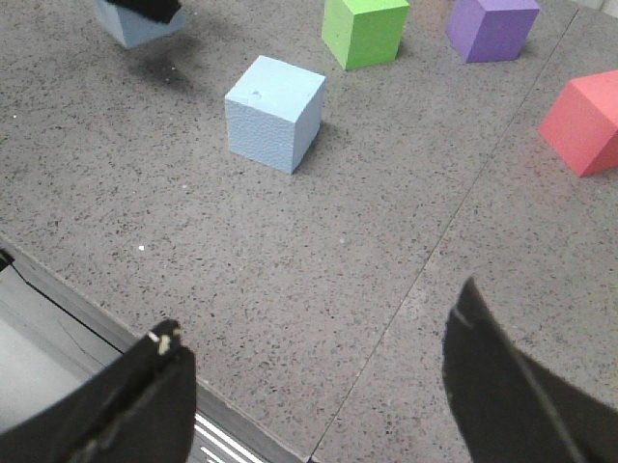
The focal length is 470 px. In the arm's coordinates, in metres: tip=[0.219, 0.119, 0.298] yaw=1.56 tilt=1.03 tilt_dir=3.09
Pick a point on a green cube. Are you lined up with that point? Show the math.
Green cube: at (361, 29)
Going straight down, the gripper lands: below the picture
Gap right in the picture: about 0.060 m
Gap up in the picture: about 0.378 m
Picture right, in the arm's axes = (cos(yaw), sin(yaw)) = (cos(1.56), sin(1.56)) = (0.011, 1.000)
Picture up, in the arm's axes = (-sin(yaw), cos(yaw)) = (-1.000, 0.011)
Move = gap right * picture right + gap up * picture up = 0.060 * (0.011, 1.000) + 0.378 * (-1.000, 0.011) = (-0.377, 0.064) m
New position = tip + move = (0.219, 0.119) + (-0.377, 0.064) = (-0.158, 0.183) m
Distance to move = sqrt((-0.377)^2 + 0.064^2) = 0.382 m
Lined up (within 0.02 m)? 0.382 >= 0.02, so no
